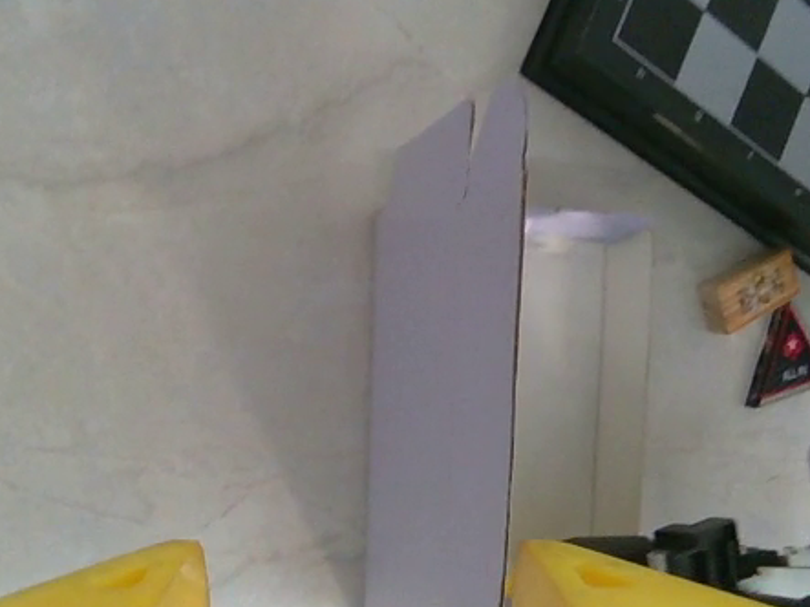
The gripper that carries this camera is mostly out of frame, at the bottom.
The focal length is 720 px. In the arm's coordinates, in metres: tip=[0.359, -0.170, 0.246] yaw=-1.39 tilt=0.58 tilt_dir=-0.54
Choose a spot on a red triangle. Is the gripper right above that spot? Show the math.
Red triangle: pixel (787, 362)
Going straight down, the gripper lands at: (141, 380)
Error right in the picture ~ 0.368 m
Error up in the picture ~ -0.008 m (measured in the arm's xy plane; from this camera angle, the point appears above the landing spot)
Picture right, in the arm's axes = (cos(yaw), sin(yaw)) = (cos(-1.39), sin(-1.39)) = (0.180, -0.984)
Picture up, in the arm's axes = (-sin(yaw), cos(yaw)) = (0.984, 0.180)
Move = error right * picture right + error up * picture up = 0.368 * (0.180, -0.984) + (-0.008) * (0.984, 0.180) = (0.058, -0.364) m
New position = tip + move = (0.359, -0.170) + (0.058, -0.364) = (0.417, -0.534) m
Distance to move = sqrt(0.058**2 + (-0.364)**2) = 0.369 m
Lined up (within 0.02 m)? 0.369 >= 0.02, so no
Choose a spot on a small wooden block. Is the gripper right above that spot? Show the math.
Small wooden block: pixel (750, 293)
Going straight down, the gripper lands at: (141, 380)
Error right in the picture ~ 0.327 m
Error up in the picture ~ 0.033 m
Picture right, in the arm's axes = (cos(yaw), sin(yaw)) = (cos(-1.39), sin(-1.39)) = (0.180, -0.984)
Picture up, in the arm's axes = (-sin(yaw), cos(yaw)) = (0.984, 0.180)
Move = error right * picture right + error up * picture up = 0.327 * (0.180, -0.984) + 0.033 * (0.984, 0.180) = (0.091, -0.316) m
New position = tip + move = (0.359, -0.170) + (0.091, -0.316) = (0.450, -0.486) m
Distance to move = sqrt(0.091**2 + (-0.316)**2) = 0.329 m
Lined up (within 0.02 m)? 0.329 >= 0.02, so no
